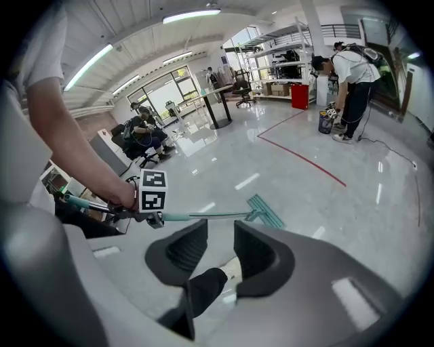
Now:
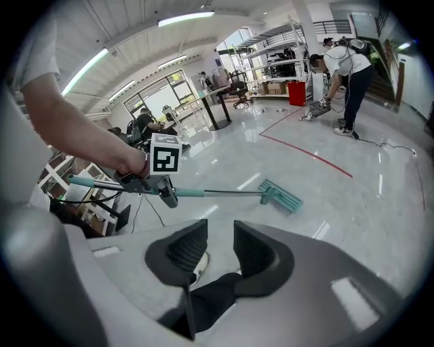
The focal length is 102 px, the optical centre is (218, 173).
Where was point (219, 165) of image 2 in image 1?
[217, 164]
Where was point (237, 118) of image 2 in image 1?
[238, 118]
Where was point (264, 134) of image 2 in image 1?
[262, 136]
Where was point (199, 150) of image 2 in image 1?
[199, 147]
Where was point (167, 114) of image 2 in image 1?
[170, 109]
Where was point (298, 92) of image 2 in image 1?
[300, 95]
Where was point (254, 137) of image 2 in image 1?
[254, 138]
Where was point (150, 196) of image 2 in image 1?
hidden
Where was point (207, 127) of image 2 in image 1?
[208, 125]
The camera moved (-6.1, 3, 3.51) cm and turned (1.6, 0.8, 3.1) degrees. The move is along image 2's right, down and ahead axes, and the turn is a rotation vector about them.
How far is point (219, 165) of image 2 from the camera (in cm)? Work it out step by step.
In image 1: (217, 164)
Lens distortion: small
Corrected for the turn = (217, 164) rotated by (-1.6, -0.8, -3.1) degrees = (215, 167)
Disparity in x = 215 − 219 = -4 px, too small to triangulate
Depth ≈ 118.9 cm
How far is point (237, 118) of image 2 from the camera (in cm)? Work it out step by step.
In image 1: (238, 118)
Lens distortion: too large to triangulate
Depth ≈ 195.8 cm
